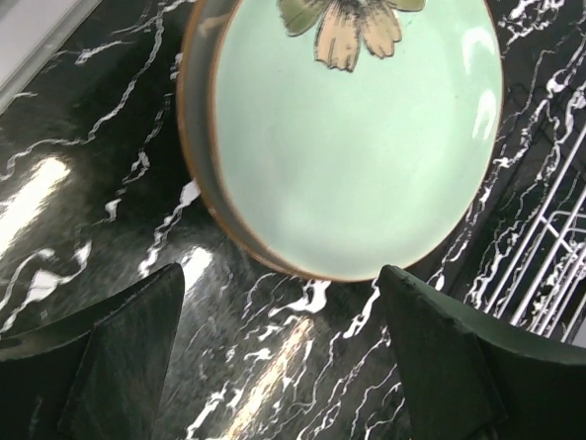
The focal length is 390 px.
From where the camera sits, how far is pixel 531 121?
15.17 inches

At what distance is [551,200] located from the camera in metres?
0.415

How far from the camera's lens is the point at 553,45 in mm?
384

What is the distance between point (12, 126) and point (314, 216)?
0.178 metres

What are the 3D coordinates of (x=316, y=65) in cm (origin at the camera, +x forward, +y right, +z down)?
(21.2, 1.3, -8.5)

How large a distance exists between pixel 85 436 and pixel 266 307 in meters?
0.220

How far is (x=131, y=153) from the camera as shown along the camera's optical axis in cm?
24.1

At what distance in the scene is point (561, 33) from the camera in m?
0.386

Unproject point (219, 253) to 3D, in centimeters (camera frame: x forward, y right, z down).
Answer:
(27.2, -5.2, 2.4)

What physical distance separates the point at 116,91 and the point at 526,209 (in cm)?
39.3

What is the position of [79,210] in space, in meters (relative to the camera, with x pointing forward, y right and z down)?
(0.232, -0.131, -0.006)

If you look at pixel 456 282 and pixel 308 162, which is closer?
pixel 308 162

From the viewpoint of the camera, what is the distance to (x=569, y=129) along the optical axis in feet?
1.349

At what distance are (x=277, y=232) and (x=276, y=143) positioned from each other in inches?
1.88

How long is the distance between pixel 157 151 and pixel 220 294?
0.353 feet

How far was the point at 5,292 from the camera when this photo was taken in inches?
8.74

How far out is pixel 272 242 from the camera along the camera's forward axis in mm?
209

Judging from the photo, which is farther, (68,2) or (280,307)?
(280,307)

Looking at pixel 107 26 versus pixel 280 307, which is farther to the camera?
pixel 280 307

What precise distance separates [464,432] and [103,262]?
0.743ft

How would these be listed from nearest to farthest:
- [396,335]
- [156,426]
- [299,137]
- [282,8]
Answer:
[396,335] < [282,8] < [299,137] < [156,426]

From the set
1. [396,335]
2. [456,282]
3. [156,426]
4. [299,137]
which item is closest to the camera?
[396,335]

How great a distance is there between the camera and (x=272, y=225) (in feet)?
0.685
